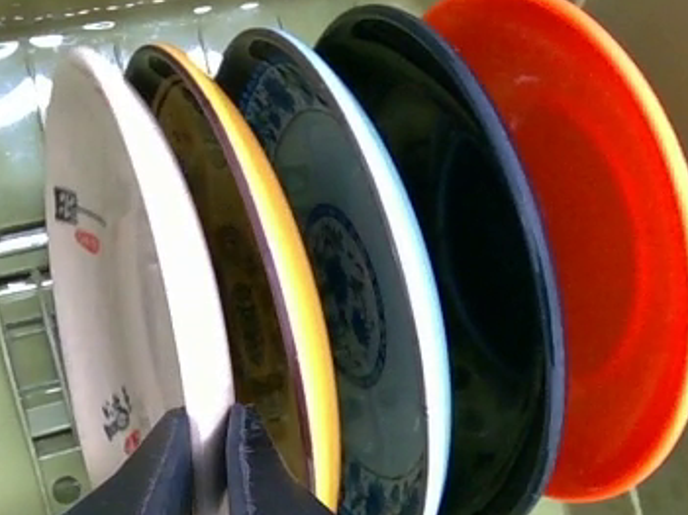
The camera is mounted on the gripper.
Is the cream plate located at (110, 300) farther from the camera than the yellow-rimmed plate located at (298, 339)? Yes.
how far behind the surface at (502, 253), depth-wise, is the surface at (391, 65)? 1.2 inches.
Which has the larger distance to the camera, the surface at (151, 504) or the surface at (363, 136)? The surface at (363, 136).
How far away does the surface at (36, 337) sit from the point where this was shot? 10.2 inches.
